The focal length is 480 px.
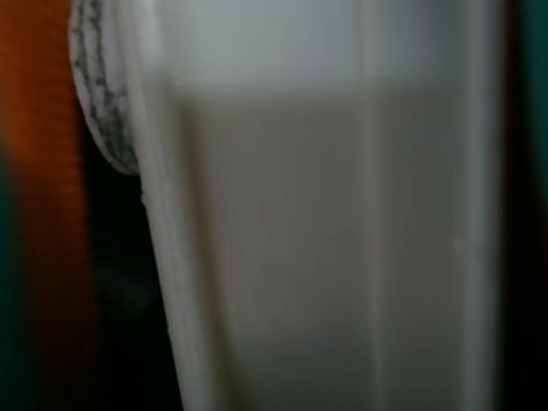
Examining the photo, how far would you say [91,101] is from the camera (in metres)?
0.06

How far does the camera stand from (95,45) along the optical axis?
0.06 metres

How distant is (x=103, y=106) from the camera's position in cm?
6.2

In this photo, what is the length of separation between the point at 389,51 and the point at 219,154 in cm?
2.2

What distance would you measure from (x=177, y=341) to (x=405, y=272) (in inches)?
1.12

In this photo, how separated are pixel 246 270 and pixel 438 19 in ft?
0.12

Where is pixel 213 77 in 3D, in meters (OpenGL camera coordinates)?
(-0.007, 0.015, -0.054)

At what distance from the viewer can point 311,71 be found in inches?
2.09

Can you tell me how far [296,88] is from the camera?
0.175 feet

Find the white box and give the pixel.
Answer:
(322,220)

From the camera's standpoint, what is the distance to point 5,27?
0.197 ft

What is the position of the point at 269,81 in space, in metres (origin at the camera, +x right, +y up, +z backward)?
(-0.001, 0.014, -0.054)

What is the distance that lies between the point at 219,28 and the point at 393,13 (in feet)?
0.06

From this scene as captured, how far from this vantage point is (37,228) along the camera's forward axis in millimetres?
63

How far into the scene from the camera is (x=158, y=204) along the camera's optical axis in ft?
0.18
